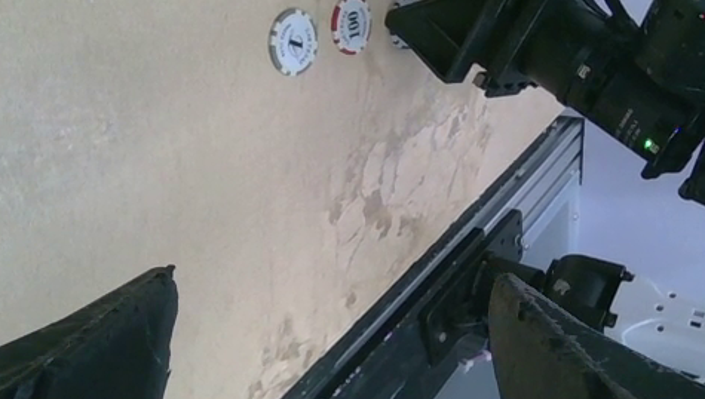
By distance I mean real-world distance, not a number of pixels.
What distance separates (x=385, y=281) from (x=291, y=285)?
0.389 ft

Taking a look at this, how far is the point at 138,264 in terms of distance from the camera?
336 millimetres

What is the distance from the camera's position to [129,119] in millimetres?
311

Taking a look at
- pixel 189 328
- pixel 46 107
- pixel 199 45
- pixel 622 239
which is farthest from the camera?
pixel 622 239

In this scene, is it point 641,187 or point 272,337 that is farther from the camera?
point 641,187

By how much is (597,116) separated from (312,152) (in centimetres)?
18.2

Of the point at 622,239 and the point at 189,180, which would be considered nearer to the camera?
the point at 189,180

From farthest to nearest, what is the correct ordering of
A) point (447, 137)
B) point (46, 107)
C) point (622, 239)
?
point (622, 239) → point (447, 137) → point (46, 107)

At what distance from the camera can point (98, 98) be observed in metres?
0.296

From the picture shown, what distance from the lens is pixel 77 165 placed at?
11.63 inches

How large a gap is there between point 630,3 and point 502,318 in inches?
26.83

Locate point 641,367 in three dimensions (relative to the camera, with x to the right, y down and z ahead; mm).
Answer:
(41, 24, 91)

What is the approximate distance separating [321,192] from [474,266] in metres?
0.263

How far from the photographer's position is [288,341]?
452 mm

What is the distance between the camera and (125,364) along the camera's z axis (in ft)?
0.378

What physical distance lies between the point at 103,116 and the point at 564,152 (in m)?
0.642

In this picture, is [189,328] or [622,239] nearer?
[189,328]

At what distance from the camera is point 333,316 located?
49.0cm

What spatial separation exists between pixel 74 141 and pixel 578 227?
76.5cm

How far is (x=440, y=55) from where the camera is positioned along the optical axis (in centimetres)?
42.4

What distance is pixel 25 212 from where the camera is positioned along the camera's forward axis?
282 mm

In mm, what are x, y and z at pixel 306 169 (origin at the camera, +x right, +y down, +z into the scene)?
(-30, -20, 424)

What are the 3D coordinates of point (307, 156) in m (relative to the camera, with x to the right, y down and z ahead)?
(-0.029, -0.029, 0.423)
